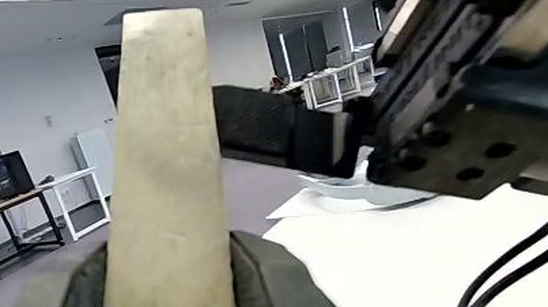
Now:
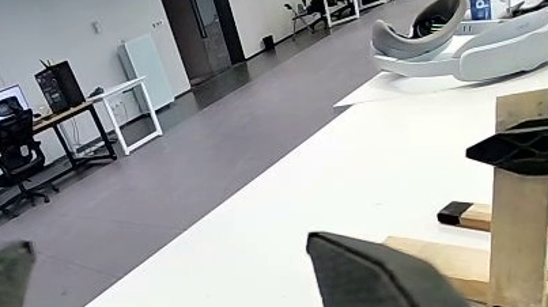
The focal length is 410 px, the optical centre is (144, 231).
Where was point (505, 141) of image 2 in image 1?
moved
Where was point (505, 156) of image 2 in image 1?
moved
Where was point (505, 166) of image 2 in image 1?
moved
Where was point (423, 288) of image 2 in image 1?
on the gripper
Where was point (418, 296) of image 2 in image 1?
on the gripper
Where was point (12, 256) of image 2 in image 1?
on the gripper
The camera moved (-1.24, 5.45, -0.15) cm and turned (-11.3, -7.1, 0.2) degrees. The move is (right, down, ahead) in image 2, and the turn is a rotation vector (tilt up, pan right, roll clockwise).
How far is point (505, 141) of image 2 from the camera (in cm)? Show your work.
Match in image 1: it moved, so can't triangulate
Depth by eye ≈ 20.2 cm
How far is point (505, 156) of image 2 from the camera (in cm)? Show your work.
Match in image 1: it moved, so can't triangulate
Depth by eye ≈ 20.3 cm
